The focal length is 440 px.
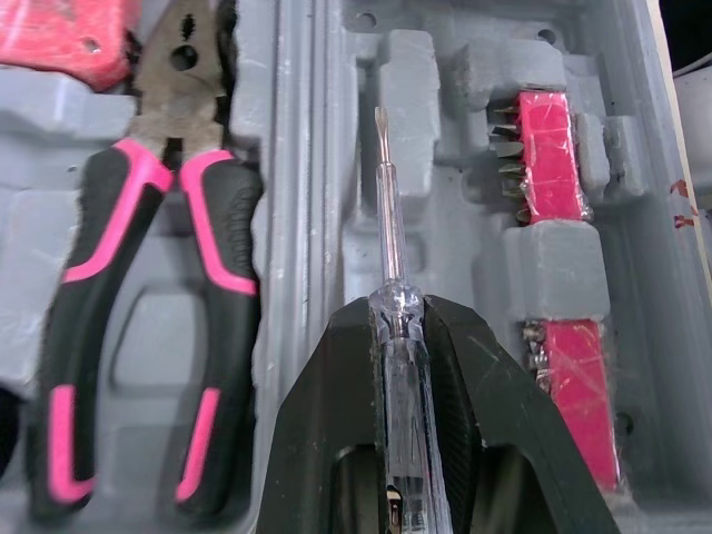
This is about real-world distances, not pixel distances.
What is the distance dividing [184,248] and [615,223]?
136 mm

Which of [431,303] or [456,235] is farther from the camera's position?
[456,235]

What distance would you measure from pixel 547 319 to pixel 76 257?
0.130 metres

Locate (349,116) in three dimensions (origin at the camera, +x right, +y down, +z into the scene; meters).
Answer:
(-0.002, -0.047, 0.134)

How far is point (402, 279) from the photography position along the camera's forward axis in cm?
10.1

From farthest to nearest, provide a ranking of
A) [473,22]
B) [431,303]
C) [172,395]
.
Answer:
[473,22]
[172,395]
[431,303]

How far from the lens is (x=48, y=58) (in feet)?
0.429

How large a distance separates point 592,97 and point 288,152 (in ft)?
0.349

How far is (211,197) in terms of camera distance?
4.71 inches

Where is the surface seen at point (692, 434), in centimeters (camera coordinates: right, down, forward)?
(9.5, 4.7, 12.2)

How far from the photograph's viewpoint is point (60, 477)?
0.101 metres

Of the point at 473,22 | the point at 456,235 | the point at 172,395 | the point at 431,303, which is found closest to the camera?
the point at 431,303

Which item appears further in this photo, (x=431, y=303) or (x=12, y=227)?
(x=12, y=227)

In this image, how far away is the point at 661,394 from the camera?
12.9 cm

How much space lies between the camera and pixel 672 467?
0.404 feet

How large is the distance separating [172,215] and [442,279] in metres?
0.082

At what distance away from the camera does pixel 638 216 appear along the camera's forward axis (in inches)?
5.47

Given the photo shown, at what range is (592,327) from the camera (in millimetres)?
125

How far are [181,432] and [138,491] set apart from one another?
1.7 cm

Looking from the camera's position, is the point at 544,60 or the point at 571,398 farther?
the point at 544,60

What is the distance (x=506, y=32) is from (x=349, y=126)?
0.081m

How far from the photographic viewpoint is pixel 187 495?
0.334 ft

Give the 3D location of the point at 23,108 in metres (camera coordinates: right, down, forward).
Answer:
(-0.100, -0.048, 0.129)
